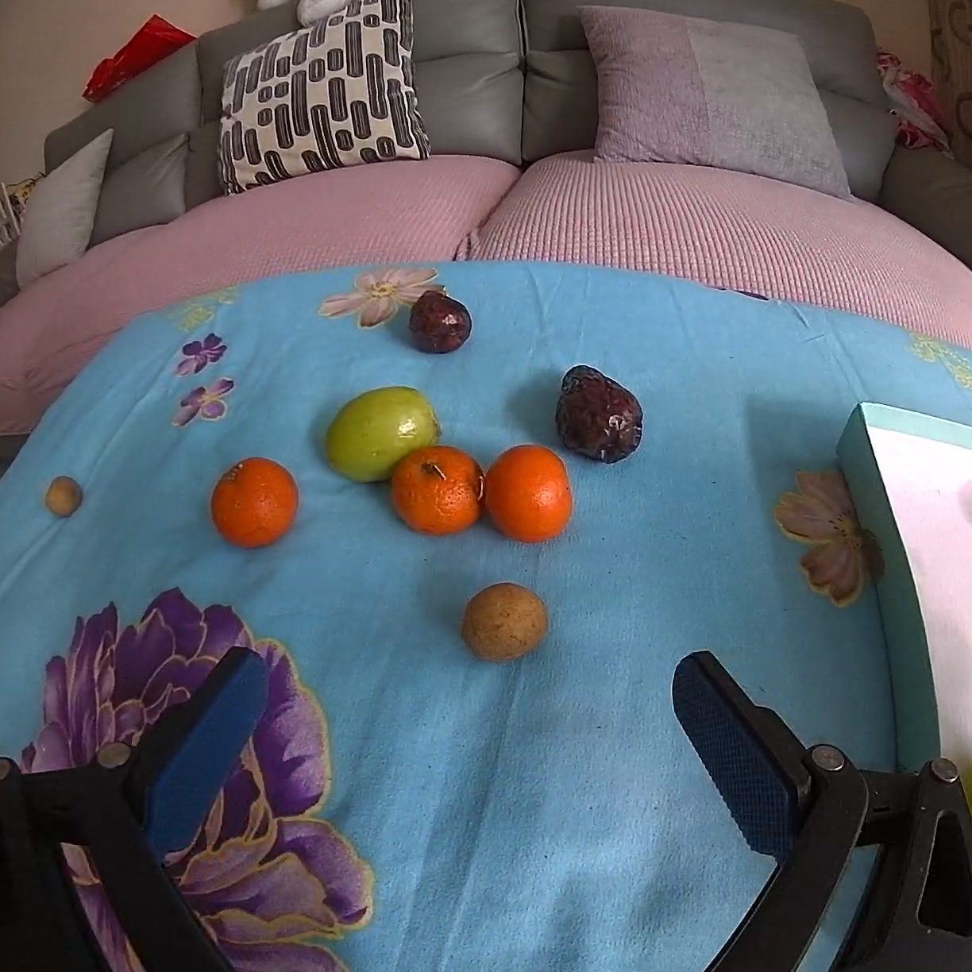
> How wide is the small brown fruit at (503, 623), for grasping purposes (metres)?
about 0.027m
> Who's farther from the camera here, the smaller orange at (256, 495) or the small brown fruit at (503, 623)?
the smaller orange
